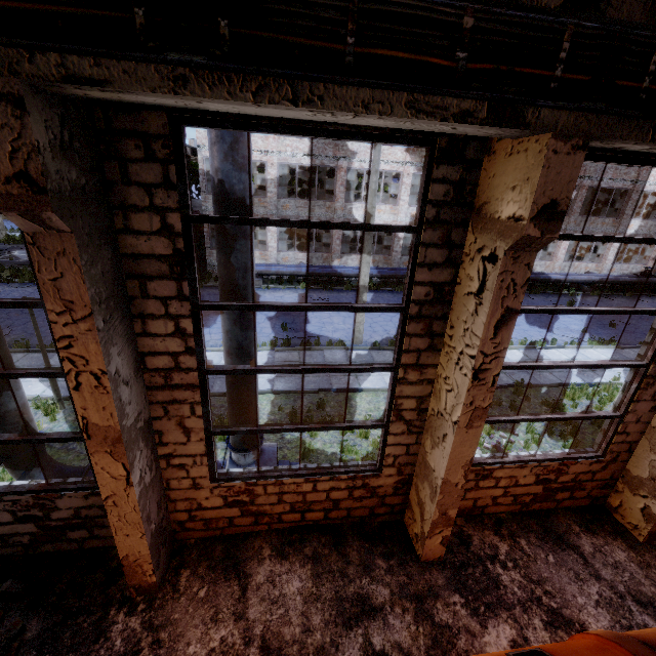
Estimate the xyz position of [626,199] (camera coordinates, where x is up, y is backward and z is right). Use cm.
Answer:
(984, -2508, 2284)

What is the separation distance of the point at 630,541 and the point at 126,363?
933cm

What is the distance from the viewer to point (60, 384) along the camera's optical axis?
34.5 ft

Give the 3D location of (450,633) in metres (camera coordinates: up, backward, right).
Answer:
(-4.43, -4.75, 1.77)

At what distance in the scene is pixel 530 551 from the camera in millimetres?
6004

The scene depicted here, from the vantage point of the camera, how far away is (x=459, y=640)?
15.4 ft

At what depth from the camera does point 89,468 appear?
6.43 metres

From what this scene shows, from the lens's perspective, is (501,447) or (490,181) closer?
(490,181)

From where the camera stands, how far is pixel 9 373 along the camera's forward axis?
4.20m

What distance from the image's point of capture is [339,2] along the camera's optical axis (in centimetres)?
239

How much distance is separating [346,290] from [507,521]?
17.0 m

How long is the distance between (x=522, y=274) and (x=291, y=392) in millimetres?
8322

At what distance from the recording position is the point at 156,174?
351 cm

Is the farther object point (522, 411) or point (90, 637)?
point (522, 411)

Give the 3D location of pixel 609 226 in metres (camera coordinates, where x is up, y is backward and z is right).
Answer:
(7.99, -25.69, 22.04)

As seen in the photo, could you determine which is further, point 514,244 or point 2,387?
point 2,387

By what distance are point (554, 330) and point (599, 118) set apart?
17.5 m

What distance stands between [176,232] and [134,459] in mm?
2891

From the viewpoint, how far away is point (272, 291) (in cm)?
2088

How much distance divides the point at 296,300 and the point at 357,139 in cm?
1602

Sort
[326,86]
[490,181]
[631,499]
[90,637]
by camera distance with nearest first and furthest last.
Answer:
[326,86] < [490,181] < [90,637] < [631,499]

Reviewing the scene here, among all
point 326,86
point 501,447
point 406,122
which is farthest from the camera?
point 501,447

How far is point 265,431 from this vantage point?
16.7ft
